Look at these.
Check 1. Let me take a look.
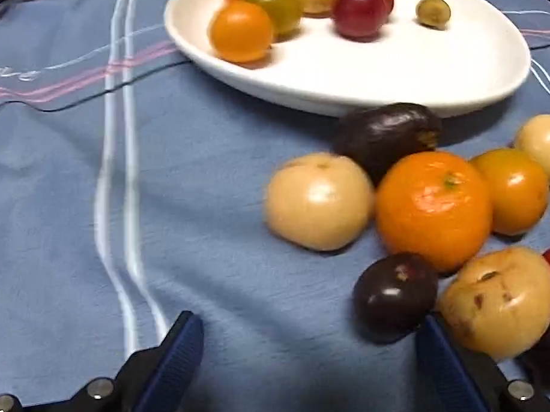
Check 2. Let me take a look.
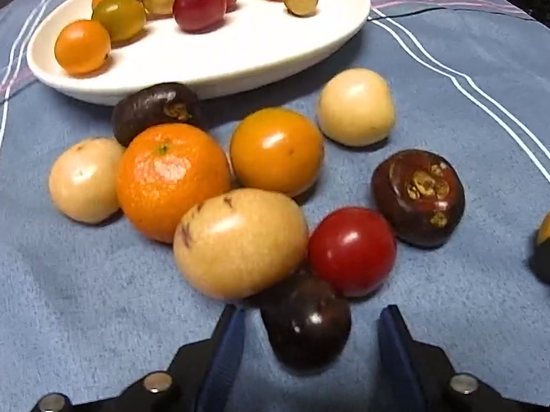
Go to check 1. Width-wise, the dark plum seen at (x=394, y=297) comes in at 3.1 centimeters.
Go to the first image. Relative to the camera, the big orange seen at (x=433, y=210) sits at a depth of 11.8 centimeters.
